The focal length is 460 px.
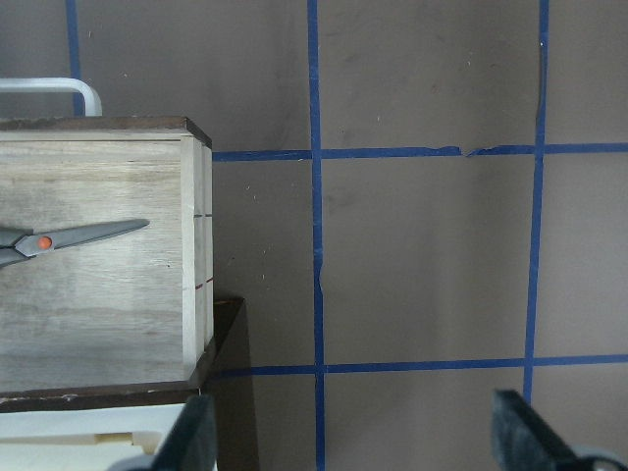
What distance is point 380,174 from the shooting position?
0.482 metres

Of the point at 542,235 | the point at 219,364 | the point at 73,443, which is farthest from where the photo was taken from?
the point at 542,235

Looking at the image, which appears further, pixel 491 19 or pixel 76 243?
pixel 491 19

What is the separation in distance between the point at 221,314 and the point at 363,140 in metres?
0.229

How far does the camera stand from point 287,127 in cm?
47.4

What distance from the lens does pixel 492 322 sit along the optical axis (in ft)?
1.667

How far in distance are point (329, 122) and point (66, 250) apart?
0.274 metres

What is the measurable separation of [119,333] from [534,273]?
42.3cm

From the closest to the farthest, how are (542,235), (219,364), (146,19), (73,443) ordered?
(73,443), (219,364), (146,19), (542,235)

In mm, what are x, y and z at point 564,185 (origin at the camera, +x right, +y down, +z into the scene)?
(268, -55, 488)

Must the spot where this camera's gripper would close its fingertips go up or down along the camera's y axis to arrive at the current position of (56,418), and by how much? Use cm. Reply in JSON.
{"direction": "down", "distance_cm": 5.8}

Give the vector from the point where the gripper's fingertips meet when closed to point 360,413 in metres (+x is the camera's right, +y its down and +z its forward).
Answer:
(0.040, 0.143, 0.359)

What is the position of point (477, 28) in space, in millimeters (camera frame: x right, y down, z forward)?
(165, -213, 463)

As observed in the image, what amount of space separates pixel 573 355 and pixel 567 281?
0.088 meters

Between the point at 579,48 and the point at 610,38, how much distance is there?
34 mm

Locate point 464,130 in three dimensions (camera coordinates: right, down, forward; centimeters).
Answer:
(15.7, -11.2, 47.8)

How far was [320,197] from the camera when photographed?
19.08 inches

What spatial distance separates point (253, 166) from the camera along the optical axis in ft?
1.570

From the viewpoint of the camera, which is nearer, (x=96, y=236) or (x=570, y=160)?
(x=96, y=236)

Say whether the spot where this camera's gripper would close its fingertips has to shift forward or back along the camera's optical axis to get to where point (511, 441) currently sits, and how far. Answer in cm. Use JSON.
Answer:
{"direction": "back", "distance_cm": 3.1}

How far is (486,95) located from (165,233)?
0.348 m

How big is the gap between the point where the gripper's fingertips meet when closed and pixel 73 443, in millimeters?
222

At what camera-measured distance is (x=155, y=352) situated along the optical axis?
0.373 m

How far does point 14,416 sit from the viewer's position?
0.947ft

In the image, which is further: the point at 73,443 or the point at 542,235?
the point at 542,235

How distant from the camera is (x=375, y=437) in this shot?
52.4 centimetres

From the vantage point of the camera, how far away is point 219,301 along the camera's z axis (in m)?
0.494
